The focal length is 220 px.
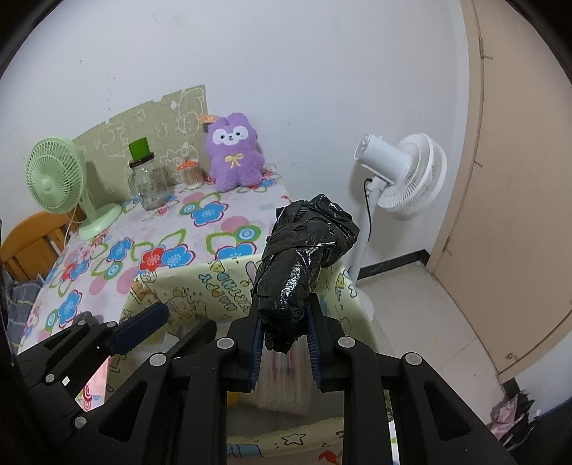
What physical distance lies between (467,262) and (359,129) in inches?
33.67

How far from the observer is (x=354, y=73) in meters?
0.509

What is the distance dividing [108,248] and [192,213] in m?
0.232

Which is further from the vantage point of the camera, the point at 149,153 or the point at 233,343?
the point at 149,153

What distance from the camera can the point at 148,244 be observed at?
0.388 metres

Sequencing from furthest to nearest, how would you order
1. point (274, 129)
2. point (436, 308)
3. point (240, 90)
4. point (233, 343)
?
point (436, 308) > point (274, 129) > point (240, 90) > point (233, 343)

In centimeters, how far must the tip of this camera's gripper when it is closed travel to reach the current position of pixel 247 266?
7.3

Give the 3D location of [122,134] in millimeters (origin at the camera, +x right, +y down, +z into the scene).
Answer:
(-487, -334, 467)

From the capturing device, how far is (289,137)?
0.619m

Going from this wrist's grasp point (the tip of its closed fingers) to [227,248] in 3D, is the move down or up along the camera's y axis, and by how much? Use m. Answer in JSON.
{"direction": "up", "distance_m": 0.031}

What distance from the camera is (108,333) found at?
0.315 ft

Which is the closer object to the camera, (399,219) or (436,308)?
(399,219)

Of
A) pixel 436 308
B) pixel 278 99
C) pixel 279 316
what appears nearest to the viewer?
pixel 279 316

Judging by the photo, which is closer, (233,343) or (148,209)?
(233,343)

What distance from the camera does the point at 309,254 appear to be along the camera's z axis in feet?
0.361

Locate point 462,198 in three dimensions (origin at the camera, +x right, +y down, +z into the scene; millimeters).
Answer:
(869, -227, 795)

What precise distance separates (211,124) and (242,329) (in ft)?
1.945

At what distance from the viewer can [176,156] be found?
56.7 centimetres

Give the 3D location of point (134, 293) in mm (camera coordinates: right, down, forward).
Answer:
(-139, 45, 167)

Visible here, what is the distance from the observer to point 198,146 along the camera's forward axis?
570 mm

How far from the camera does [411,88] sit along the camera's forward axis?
552 millimetres

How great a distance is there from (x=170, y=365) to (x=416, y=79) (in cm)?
96.1

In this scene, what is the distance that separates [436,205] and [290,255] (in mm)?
1114

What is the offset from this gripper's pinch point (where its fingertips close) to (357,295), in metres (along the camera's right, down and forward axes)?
(0.052, 0.000, 0.022)

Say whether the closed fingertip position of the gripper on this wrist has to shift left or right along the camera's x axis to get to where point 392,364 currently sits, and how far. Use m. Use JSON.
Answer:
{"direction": "right", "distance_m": 0.041}

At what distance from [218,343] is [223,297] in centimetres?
13.3

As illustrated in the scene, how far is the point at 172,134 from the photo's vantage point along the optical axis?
0.524m
